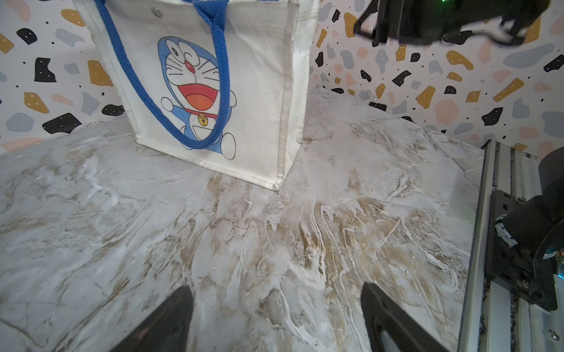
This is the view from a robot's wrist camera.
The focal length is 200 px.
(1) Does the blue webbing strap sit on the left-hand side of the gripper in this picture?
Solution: Yes.
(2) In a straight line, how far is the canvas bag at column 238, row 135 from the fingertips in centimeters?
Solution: Approximately 25.1 centimetres.
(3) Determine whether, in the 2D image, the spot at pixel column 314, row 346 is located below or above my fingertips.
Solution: Below.
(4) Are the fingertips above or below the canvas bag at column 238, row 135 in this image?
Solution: Below.
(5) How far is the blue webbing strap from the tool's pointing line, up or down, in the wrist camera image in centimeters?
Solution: Up: 14.0 centimetres.
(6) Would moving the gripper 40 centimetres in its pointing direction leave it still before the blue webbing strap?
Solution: No.
